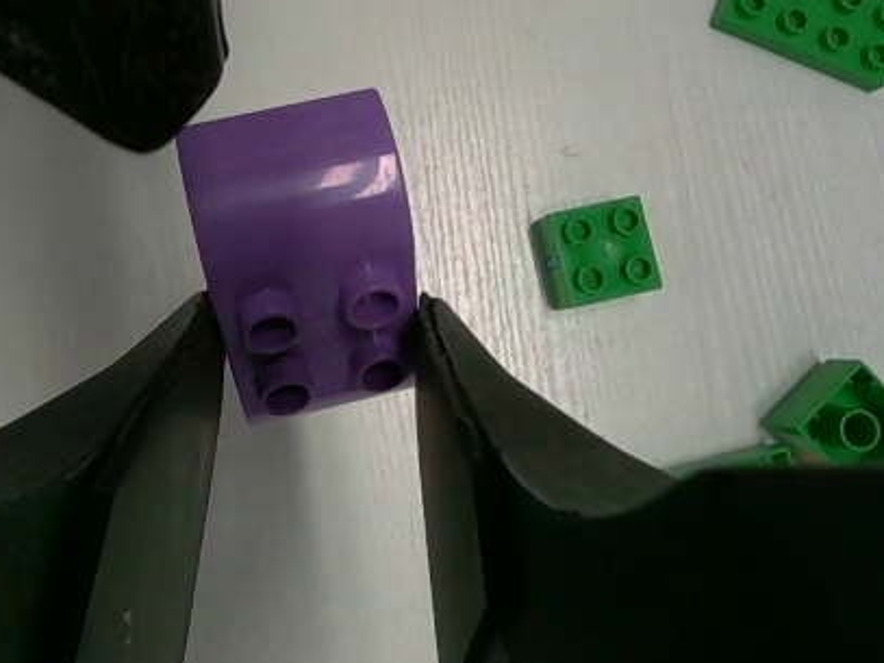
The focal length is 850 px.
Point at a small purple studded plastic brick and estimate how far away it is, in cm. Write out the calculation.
Position in the image: (296, 188)
Endpoints: (208, 277), (412, 234)
Apparent size = sqrt((412 - 208)^2 + (277 - 234)^2) = 208 px
True size ≈ 3.1 cm
Distance = focal length * true size / apparent size = 850 * 3.1 / 208 = 12.7 cm
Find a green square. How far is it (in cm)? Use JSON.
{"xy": [841, 416], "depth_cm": 26.9}
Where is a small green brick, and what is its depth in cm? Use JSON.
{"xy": [822, 22], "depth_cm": 30.0}
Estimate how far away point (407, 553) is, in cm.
27.8
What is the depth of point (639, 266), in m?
0.275
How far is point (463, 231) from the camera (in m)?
0.294
